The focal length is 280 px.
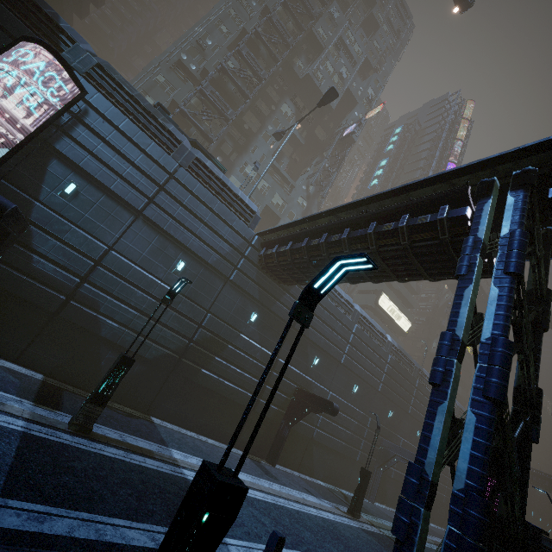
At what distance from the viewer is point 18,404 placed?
27.2 ft

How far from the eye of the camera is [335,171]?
41.2m

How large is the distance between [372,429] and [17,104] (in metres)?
31.1

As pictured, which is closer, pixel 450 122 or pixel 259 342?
pixel 259 342

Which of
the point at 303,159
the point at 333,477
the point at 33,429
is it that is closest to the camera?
the point at 33,429

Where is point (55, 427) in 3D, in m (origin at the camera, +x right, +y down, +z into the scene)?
(-6.45, 4.43, 8.08)

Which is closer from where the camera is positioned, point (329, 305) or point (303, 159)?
point (329, 305)

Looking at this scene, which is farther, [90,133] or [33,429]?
[90,133]

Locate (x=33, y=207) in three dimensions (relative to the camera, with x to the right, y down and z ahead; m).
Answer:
(-10.30, -2.91, 11.70)

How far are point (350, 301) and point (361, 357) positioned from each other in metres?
4.92

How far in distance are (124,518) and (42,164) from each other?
13.8 meters

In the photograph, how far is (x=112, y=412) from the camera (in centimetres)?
1173

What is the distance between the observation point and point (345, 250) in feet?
40.0

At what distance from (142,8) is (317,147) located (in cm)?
5003

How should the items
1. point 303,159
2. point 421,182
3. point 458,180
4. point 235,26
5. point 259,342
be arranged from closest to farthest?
point 458,180 < point 421,182 < point 259,342 < point 235,26 < point 303,159

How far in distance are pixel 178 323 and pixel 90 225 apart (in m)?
6.36

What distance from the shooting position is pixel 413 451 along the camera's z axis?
2812 cm

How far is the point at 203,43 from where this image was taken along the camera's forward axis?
104 feet

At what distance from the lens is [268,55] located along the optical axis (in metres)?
35.7

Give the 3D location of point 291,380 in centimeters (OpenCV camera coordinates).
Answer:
(106, 739, 1945)

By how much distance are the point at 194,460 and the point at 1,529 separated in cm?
803

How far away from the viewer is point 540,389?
695 cm

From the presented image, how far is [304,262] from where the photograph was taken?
1484 centimetres
